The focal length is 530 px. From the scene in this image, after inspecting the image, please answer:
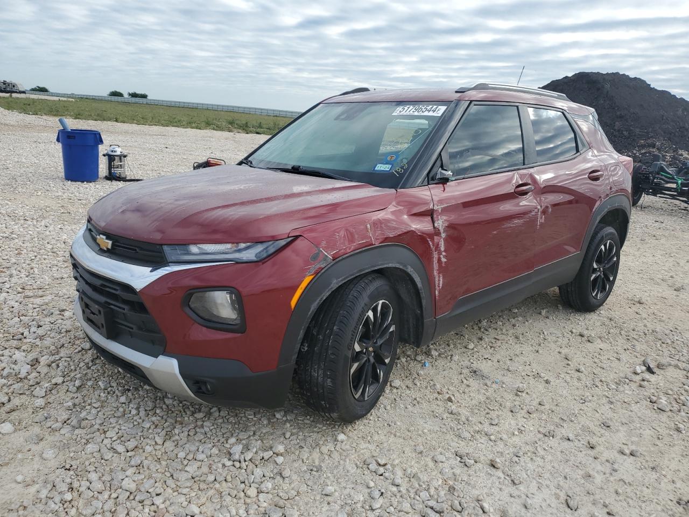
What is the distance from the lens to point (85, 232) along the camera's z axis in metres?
3.13

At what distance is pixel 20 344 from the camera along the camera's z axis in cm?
370

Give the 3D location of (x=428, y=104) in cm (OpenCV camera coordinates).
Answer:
(56, -103, 356)

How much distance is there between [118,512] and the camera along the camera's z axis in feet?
7.63

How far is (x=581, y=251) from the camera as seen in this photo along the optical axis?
447 cm

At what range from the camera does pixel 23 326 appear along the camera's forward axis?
396cm

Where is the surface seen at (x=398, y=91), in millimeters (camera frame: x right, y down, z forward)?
(397, -1235, 3951)

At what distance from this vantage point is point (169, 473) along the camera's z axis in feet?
8.49

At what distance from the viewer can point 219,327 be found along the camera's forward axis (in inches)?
95.0

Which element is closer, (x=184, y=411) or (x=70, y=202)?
(x=184, y=411)

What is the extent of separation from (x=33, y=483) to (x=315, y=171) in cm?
224

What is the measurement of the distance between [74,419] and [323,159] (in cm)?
214

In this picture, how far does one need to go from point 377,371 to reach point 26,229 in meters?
5.58

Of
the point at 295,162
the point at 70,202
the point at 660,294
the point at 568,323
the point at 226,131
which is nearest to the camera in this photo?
the point at 295,162

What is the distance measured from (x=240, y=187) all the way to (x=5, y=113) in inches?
1178

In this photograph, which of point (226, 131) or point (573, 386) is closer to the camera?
point (573, 386)

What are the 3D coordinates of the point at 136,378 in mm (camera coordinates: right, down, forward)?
(-1049, 608, 2695)

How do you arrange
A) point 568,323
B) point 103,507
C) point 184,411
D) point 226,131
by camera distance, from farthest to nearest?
1. point 226,131
2. point 568,323
3. point 184,411
4. point 103,507

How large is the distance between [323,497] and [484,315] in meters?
1.77

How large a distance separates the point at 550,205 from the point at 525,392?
1405 millimetres

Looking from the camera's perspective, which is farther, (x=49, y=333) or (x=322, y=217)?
(x=49, y=333)

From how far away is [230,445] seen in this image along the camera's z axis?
282 cm

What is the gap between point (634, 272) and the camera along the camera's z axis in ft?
21.1
